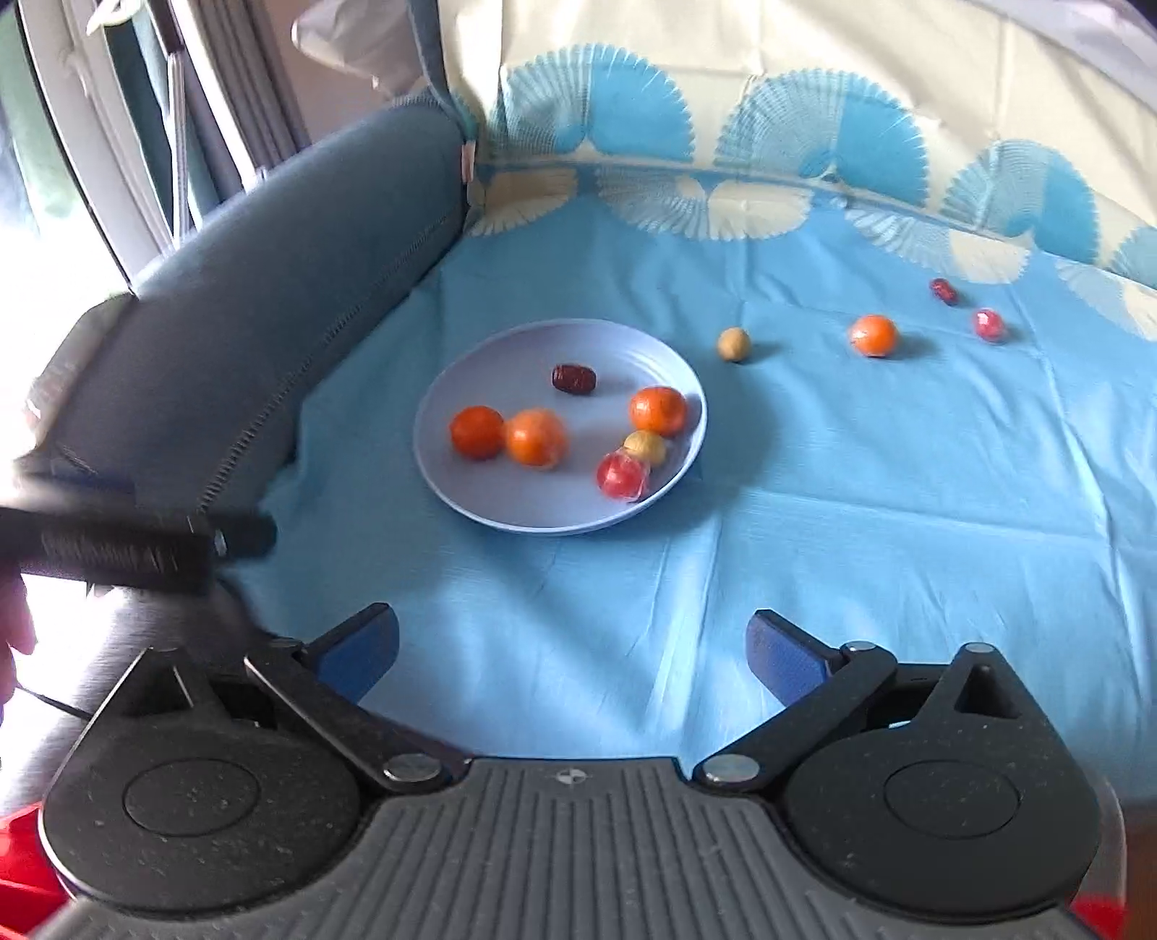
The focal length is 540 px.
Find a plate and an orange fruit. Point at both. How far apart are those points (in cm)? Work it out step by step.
Plate: at (504, 373), depth ≈ 40.5 cm
Orange fruit: at (476, 429), depth ≈ 35.4 cm
Difference across the image ≈ 4.9 cm
Depth difference = 40.5 − 35.4 = 5.1 cm
Straight-line distance = √(difference across the image² + depth difference²) = √(4.9² + 5.1²) = 7.1 cm
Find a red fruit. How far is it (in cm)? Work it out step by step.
Pixel: (620, 474)
Edges: (611, 498), (633, 457)
Span in pixels = √((633 − 611)² + (498 − 457)²) = 47 px
Physical span ≈ 2.8 cm
Depth = focal length × physical span ÷ span in pixels = 540 × 2.8 ÷ 47 = 32.2 cm
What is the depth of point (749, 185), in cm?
56.2
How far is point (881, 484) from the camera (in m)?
0.318
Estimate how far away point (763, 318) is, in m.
0.435
